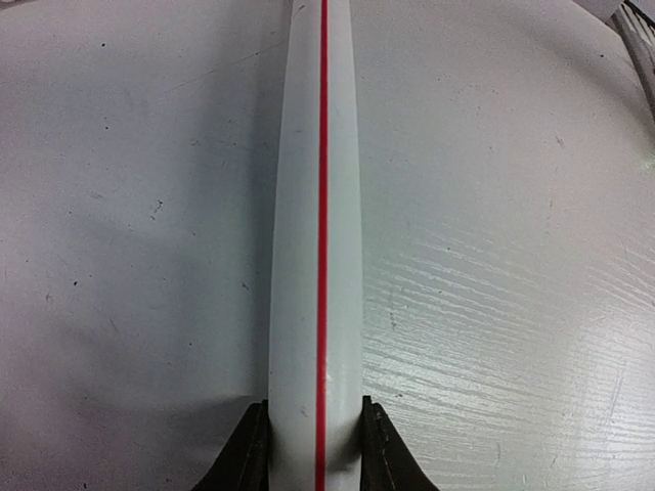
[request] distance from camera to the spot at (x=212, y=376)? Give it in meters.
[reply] 0.099 m.
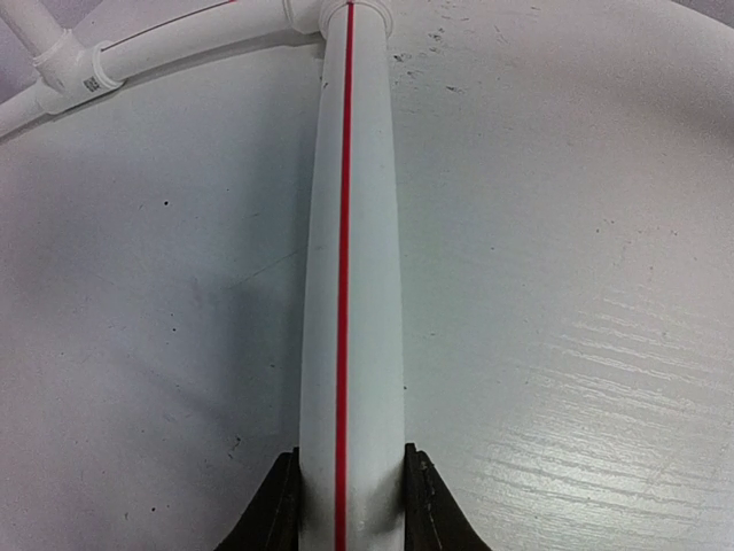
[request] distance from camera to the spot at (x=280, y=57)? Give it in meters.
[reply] 0.178 m.
